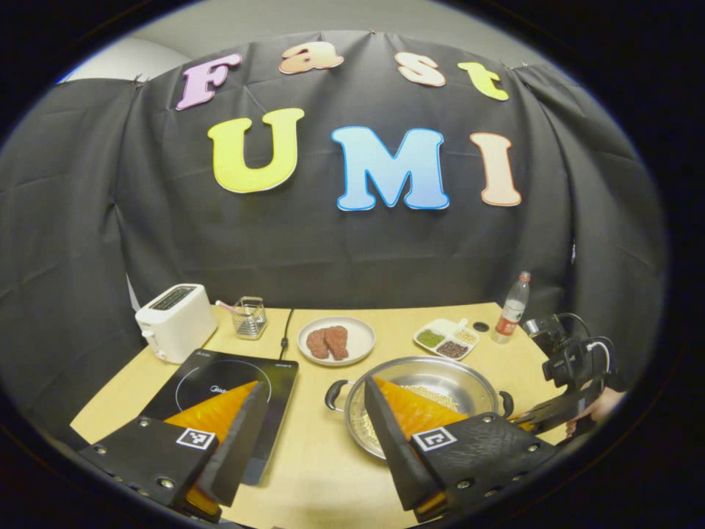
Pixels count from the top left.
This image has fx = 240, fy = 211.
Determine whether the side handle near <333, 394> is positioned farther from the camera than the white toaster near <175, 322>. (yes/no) No
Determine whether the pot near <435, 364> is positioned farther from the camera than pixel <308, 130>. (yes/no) No
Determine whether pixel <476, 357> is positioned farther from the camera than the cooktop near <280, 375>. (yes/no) Yes
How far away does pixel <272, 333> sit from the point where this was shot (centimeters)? That's 66.5 centimeters.
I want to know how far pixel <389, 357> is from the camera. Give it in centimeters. The camera is 57.7 centimeters from pixel <389, 357>.
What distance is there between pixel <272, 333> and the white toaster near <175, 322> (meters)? ~0.302 meters
